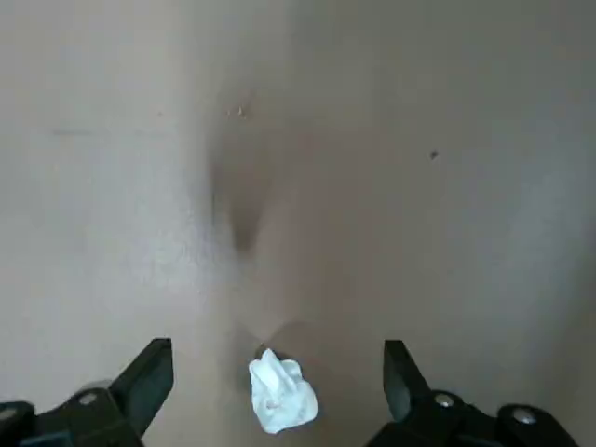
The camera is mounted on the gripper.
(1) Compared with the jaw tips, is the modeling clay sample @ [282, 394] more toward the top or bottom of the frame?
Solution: bottom
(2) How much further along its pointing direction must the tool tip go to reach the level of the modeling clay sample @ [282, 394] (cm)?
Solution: 4.5
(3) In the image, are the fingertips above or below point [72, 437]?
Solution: above
